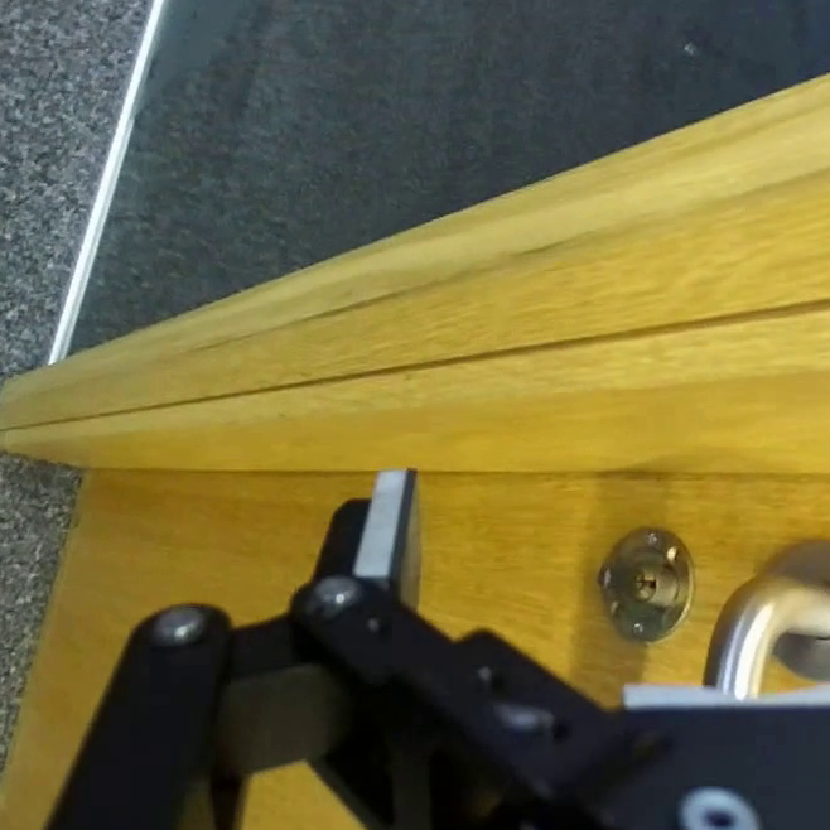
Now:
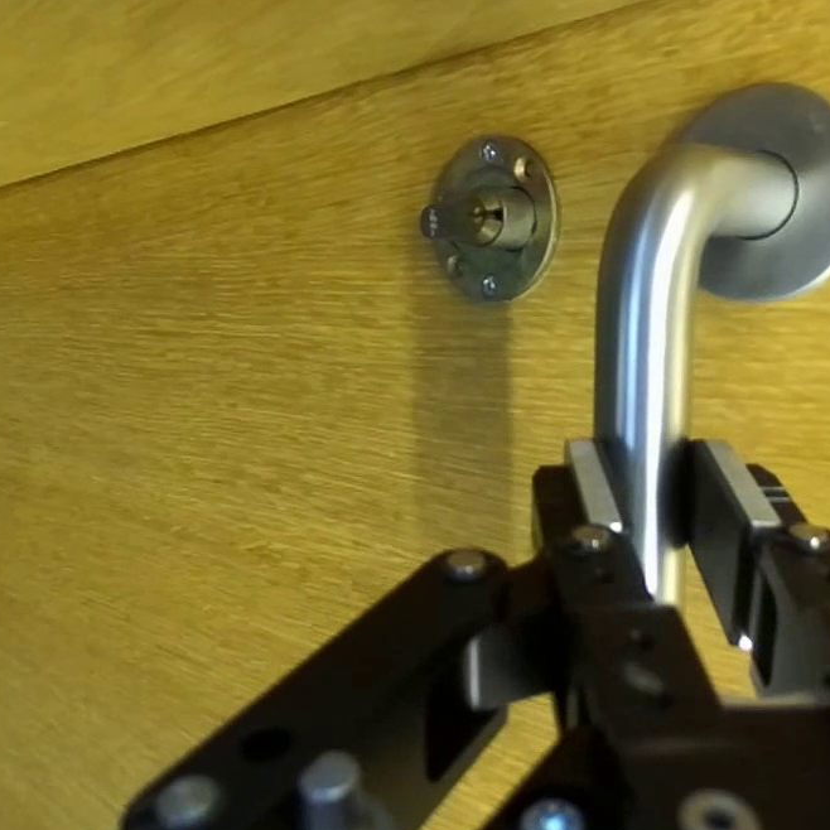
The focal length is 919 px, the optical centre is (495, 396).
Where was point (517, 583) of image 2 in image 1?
on the gripper
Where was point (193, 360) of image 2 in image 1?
hidden
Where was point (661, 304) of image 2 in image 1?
[743, 670]
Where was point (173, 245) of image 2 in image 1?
hidden
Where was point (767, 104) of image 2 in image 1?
out of view
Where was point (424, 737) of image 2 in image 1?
on the gripper
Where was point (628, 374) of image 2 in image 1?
hidden
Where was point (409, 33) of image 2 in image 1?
[614, 458]
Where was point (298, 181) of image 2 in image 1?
[513, 522]
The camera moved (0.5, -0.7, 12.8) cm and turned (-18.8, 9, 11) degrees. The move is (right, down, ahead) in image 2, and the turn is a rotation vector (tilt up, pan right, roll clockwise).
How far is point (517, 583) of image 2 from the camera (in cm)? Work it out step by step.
Same point in image 1: it moves with the camera, so can't triangulate
Depth by eye ~ 12.1 cm
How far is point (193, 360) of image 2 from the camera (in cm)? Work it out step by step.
Same point in image 1: hidden, so can't triangulate
Depth by eye ~ 39.9 cm
